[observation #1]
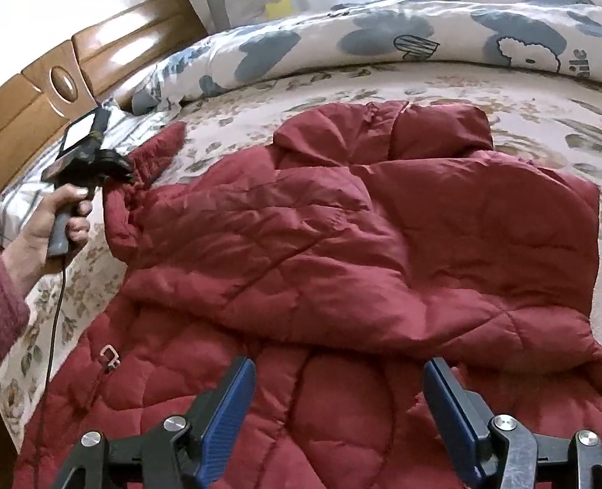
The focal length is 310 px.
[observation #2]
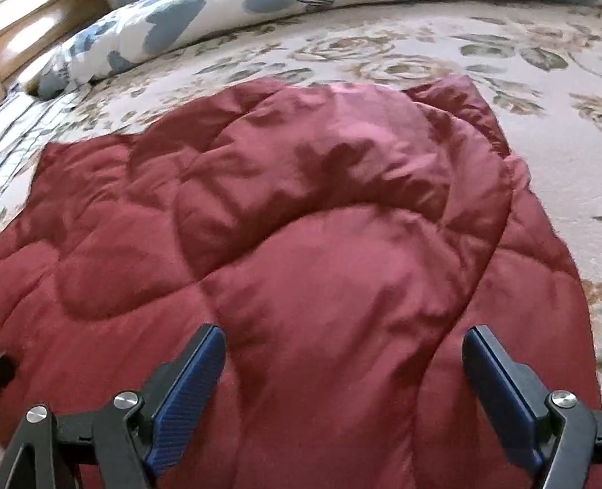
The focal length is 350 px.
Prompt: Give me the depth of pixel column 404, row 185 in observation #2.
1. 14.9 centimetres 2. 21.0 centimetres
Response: 1.

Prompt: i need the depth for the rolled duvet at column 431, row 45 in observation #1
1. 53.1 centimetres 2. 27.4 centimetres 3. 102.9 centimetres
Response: 1.

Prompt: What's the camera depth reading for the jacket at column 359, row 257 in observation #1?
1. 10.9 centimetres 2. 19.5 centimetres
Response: 2.

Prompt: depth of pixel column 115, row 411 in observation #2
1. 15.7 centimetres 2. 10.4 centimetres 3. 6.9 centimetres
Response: 3.

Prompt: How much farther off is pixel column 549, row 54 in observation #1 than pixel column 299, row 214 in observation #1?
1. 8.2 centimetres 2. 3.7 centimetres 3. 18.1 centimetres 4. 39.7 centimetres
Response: 3.

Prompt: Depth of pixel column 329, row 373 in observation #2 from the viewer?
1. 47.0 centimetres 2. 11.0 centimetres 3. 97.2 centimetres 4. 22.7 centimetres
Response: 2.

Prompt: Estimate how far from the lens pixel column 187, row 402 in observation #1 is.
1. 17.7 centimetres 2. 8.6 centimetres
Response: 1.

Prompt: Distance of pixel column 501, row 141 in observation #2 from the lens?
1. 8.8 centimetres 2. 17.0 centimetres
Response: 2.

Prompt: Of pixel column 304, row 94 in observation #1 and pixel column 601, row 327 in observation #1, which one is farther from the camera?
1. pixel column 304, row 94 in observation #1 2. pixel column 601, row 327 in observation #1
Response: 1.

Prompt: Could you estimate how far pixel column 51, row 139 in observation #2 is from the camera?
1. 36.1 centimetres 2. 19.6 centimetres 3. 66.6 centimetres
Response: 3.

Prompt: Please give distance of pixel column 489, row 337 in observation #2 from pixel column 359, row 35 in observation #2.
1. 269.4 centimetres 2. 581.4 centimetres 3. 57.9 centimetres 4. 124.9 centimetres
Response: 3.

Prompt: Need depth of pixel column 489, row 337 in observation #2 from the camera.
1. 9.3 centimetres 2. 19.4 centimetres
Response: 1.

